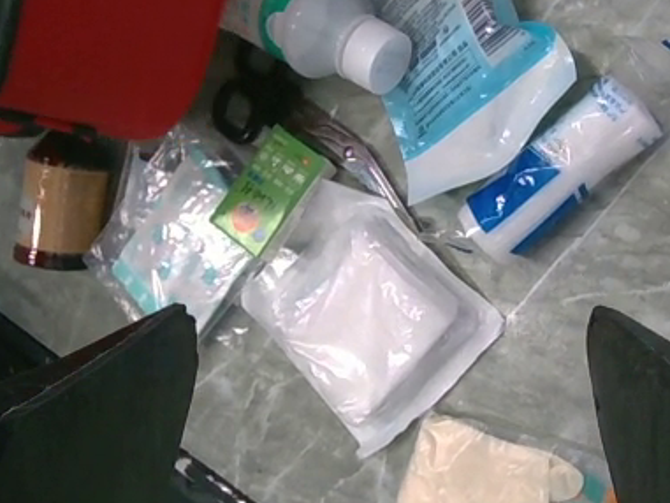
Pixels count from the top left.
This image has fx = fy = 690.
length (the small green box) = 57 mm
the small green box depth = 331 mm
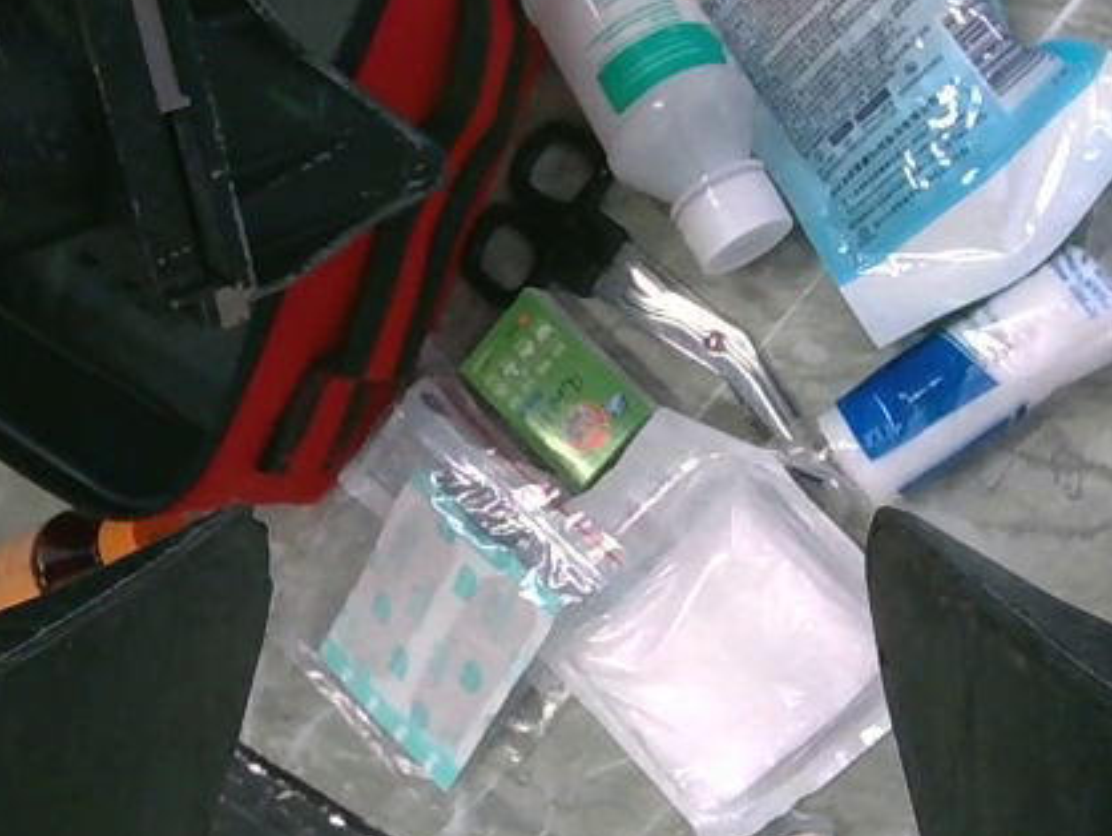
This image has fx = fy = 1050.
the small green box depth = 325 mm
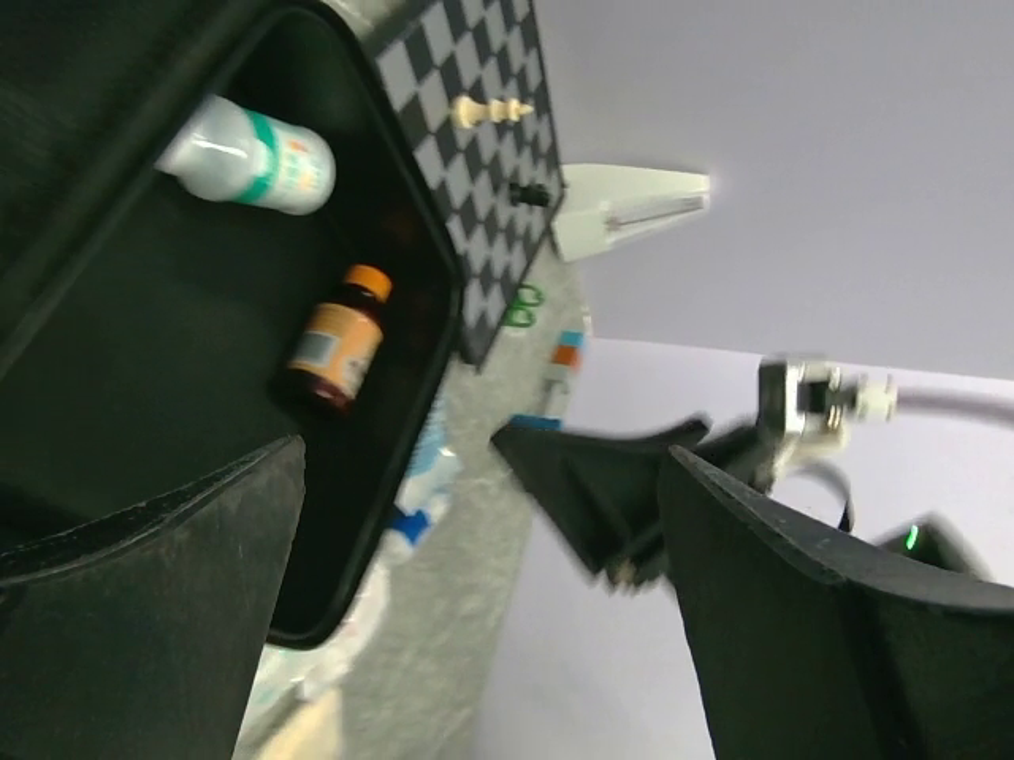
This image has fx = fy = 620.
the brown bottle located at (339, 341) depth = 374 mm
